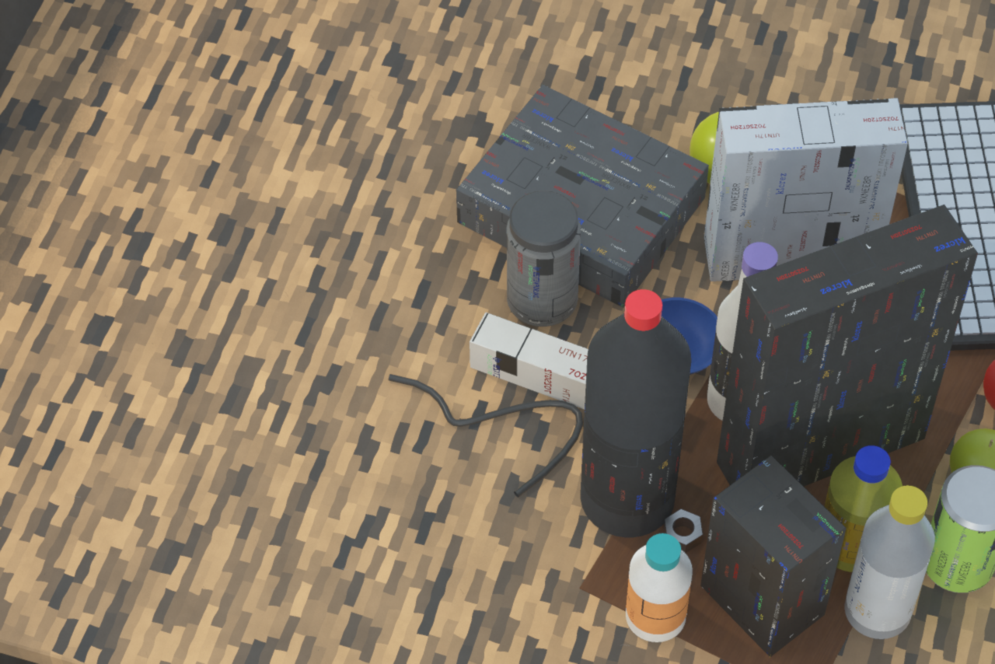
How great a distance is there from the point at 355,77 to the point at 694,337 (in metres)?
0.480

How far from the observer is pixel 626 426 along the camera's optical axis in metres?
1.930

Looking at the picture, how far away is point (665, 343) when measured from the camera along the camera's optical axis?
6.168 feet

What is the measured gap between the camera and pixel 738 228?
85.78 inches

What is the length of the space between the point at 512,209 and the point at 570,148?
0.170 m

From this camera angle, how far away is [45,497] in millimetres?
2117

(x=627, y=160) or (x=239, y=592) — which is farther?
(x=627, y=160)

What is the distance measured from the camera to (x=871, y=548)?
6.313 ft

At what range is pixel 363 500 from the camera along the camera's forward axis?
2114 mm

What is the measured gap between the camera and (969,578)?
6.659ft

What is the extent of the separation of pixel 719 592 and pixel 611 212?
1.351 ft

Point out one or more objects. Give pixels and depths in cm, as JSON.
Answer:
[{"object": "bottle", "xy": [633, 419], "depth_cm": 191.9}]

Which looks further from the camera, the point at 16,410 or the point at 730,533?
the point at 16,410

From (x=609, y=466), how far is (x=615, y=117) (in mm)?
509

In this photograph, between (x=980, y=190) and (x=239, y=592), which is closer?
(x=239, y=592)

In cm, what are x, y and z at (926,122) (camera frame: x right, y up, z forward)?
(44.2, 21.5, 234.0)

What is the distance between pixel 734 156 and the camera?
2086mm

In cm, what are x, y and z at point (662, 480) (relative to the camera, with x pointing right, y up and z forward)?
(14.7, -13.1, 201.9)
